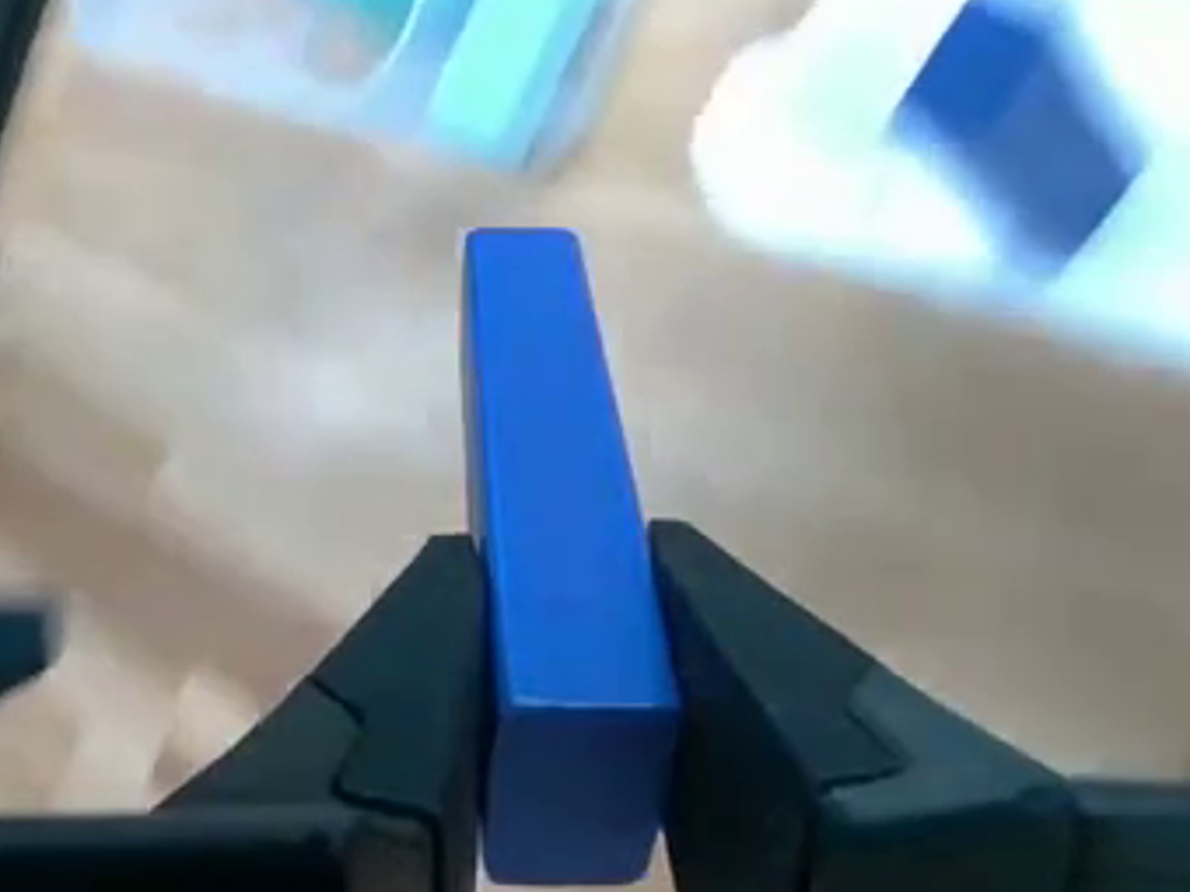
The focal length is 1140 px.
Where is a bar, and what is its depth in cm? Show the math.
Location: (558, 540)
Edge pixels: (481, 559), (649, 551)
Span in pixels = sqrt((649 - 481)**2 + (559 - 551)**2) = 168 px
True span ~ 1.5 cm
Depth = focal length * true span / span in pixels = 1140 * 1.5 / 168 = 10.2 cm
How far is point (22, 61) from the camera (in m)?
0.489
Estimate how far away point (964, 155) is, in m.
0.171
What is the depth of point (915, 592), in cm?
23.8
